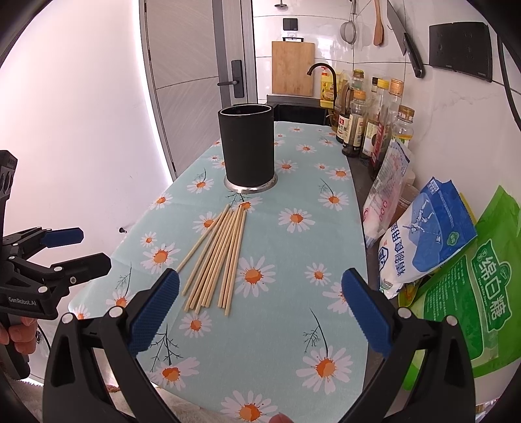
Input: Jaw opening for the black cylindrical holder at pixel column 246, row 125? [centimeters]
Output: 10.0 centimeters, roughly.
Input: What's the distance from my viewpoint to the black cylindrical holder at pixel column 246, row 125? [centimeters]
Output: Around 32.0 centimeters.
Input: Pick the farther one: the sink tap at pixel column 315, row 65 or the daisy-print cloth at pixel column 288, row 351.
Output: The sink tap is further.
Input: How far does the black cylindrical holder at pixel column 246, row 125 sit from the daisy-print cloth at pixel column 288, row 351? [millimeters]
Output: Around 342 millimeters, point to point.
